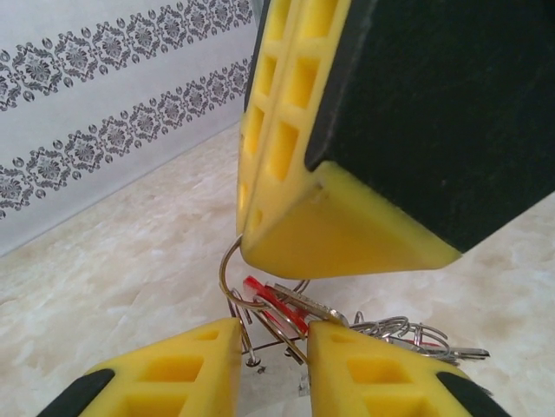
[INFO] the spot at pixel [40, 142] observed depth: 0.515 metres.
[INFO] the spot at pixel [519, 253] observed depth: 0.302 metres.
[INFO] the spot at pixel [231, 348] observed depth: 0.078 metres.
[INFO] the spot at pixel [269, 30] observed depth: 0.073 metres.
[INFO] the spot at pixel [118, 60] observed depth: 0.565 metres.
